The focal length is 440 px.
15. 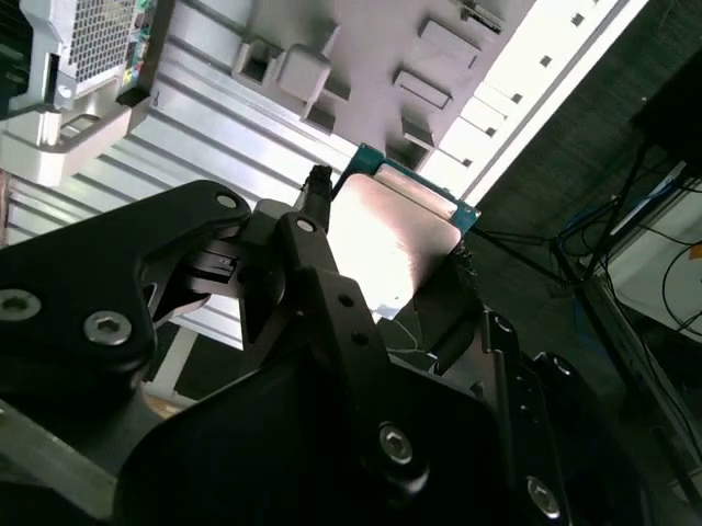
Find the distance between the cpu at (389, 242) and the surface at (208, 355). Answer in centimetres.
193.6
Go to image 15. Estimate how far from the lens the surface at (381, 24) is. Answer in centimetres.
38.9
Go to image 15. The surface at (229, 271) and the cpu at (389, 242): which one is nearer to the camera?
surface at (229, 271)
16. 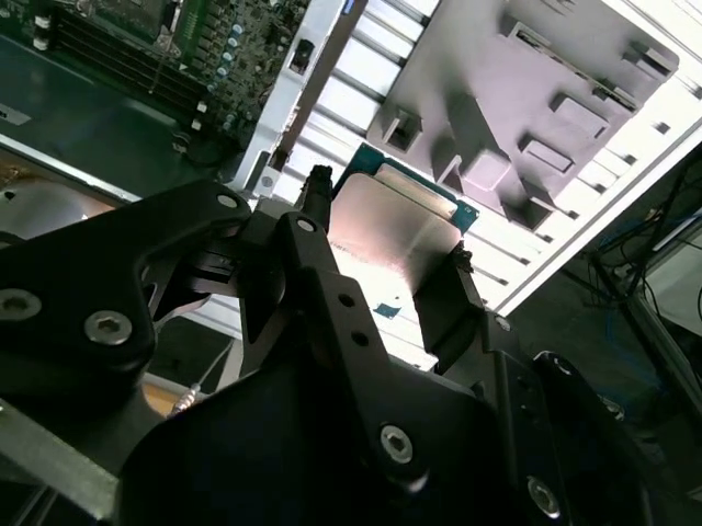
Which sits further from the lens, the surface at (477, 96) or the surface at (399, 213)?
surface at (477, 96)
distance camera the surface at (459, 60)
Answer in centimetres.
40.1
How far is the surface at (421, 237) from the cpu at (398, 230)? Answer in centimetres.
0.8
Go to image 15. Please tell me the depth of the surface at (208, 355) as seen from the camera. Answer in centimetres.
192.6
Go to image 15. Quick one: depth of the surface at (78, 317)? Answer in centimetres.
6.2
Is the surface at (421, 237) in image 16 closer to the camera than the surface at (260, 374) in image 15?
Nope
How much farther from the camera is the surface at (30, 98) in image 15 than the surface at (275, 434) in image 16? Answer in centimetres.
23.1
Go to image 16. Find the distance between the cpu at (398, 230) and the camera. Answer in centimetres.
14.4
